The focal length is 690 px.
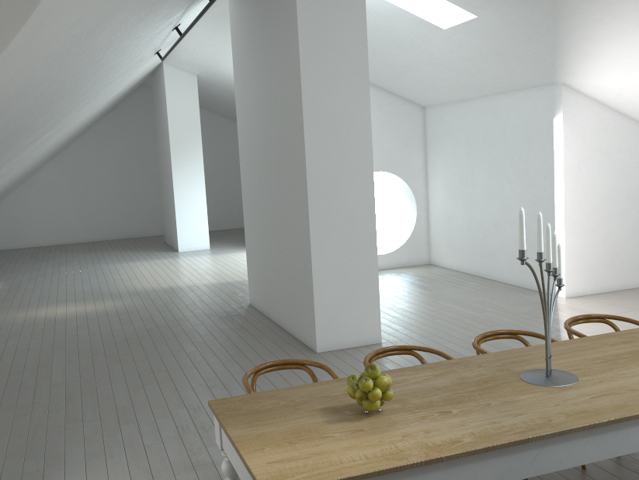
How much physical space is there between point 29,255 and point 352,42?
12.2 metres

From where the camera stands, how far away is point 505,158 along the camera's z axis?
9.48 meters

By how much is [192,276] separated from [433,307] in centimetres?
486

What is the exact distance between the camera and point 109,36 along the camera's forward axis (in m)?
4.61

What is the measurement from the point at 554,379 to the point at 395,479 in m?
1.13

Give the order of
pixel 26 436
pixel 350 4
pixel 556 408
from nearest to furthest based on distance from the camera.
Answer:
pixel 556 408 → pixel 26 436 → pixel 350 4

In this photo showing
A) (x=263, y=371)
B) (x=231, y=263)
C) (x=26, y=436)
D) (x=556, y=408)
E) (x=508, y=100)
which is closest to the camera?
(x=556, y=408)

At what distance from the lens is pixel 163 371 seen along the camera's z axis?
6.44 meters

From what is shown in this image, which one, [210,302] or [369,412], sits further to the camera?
[210,302]

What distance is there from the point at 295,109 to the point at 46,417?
3.55m

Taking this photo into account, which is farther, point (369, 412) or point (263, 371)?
point (263, 371)

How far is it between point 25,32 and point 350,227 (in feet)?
14.5

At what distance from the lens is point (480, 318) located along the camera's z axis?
7837mm

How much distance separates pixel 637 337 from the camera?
13.0ft

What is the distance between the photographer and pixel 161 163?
651 inches

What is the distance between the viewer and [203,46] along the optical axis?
12.2 m

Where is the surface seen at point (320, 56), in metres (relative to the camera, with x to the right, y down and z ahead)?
(0.01, -1.74, 6.52)

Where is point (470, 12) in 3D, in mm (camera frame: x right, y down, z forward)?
(1553, -2352, 7148)

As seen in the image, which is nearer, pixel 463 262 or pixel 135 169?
pixel 463 262

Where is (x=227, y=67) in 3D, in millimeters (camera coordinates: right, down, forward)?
(-1785, -3336, 13236)

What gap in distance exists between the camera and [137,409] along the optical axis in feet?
17.9

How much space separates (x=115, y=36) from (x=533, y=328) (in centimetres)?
502

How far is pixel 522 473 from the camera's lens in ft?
8.99
